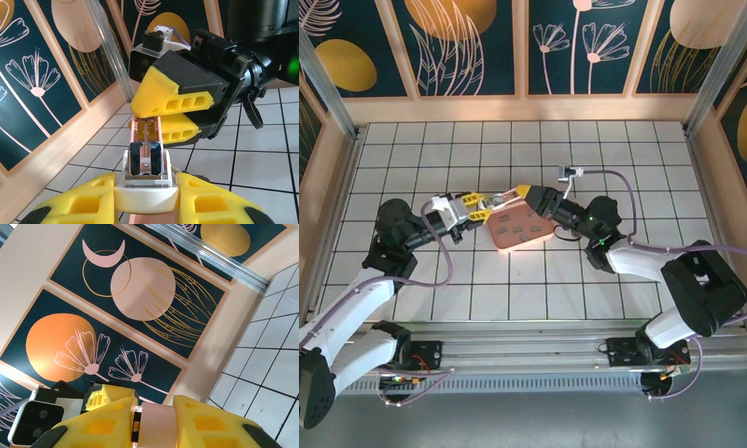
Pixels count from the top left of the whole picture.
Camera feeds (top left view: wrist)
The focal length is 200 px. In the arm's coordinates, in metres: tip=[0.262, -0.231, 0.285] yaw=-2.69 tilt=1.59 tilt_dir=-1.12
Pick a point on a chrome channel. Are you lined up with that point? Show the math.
Chrome channel: at (145, 160)
Going straight down, the gripper lands at: (142, 185)
Error right in the picture ≈ 0.006 m
Error up in the picture ≈ 0.003 m
Picture right, in the arm's axes = (cos(yaw), sin(yaw)) = (cos(-2.69), sin(-2.69)) = (-0.900, -0.436)
Picture up, in the arm's axes = (-sin(yaw), cos(yaw)) = (0.436, -0.900)
Move = error right × picture right + error up × picture up = 0.006 × (-0.900, -0.436) + 0.003 × (0.436, -0.900) = (-0.004, -0.005) m
New position = tip + move = (0.262, -0.231) + (-0.004, -0.005) = (0.258, -0.236) m
Length of the move = √((-0.004)² + (-0.005)²) = 0.006 m
Lined up (within 0.02 m)? 0.006 < 0.02, so yes
